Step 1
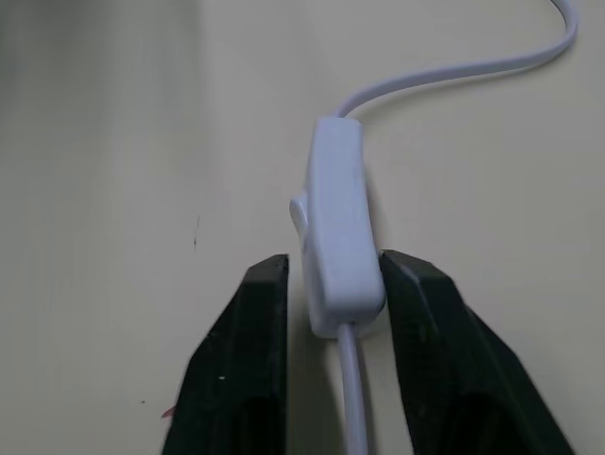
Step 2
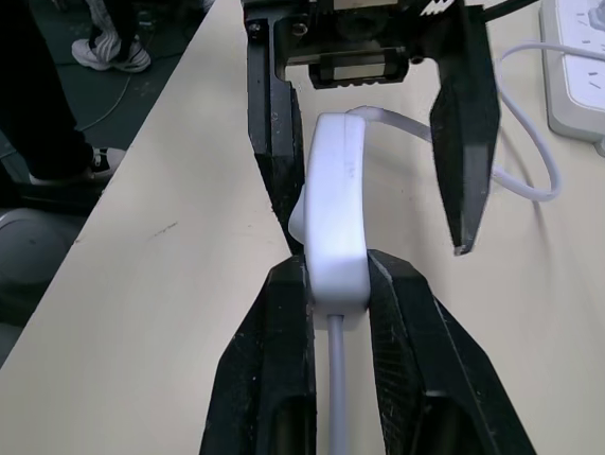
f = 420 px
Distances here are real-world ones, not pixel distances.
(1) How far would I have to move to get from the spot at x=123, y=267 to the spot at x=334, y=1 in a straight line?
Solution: roughly 155mm
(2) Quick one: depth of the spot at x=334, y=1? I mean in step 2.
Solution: roughly 123mm
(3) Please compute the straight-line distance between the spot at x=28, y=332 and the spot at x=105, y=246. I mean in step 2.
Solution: roughly 52mm
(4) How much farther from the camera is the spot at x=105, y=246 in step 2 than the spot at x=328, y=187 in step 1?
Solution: 111mm
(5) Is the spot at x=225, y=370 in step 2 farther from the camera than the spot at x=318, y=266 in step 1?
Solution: no
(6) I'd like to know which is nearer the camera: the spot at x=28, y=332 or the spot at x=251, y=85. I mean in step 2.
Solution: the spot at x=251, y=85
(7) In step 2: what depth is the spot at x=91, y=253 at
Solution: roughly 209mm
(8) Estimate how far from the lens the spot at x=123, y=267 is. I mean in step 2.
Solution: roughly 205mm
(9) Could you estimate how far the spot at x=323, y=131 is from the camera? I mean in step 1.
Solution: roughly 111mm
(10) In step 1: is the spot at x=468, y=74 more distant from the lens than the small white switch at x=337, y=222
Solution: yes
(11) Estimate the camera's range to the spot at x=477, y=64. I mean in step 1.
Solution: roughly 165mm
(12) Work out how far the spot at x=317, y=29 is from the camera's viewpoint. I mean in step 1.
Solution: roughly 183mm
